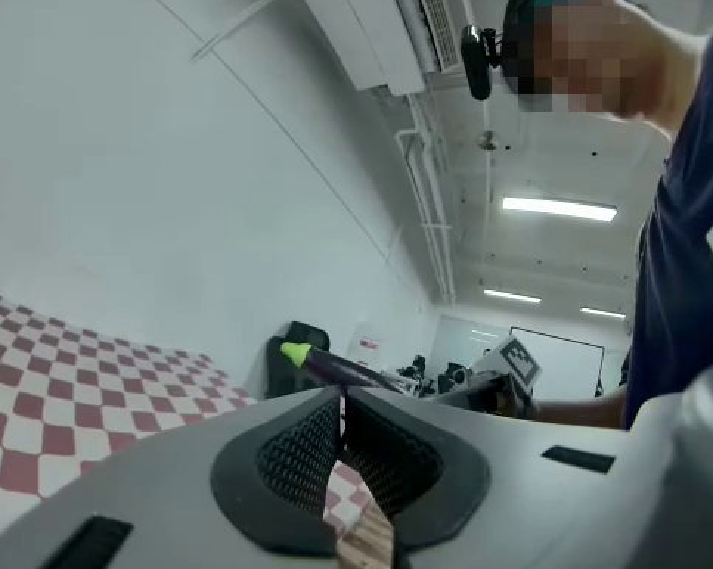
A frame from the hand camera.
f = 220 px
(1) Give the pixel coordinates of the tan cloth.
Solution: Not in view
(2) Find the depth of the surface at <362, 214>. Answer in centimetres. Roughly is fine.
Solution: 201 cm
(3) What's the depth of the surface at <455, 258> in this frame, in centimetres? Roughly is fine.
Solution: 466 cm
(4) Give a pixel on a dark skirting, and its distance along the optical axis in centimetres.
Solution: Not in frame
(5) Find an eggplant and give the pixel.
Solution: <338, 367>
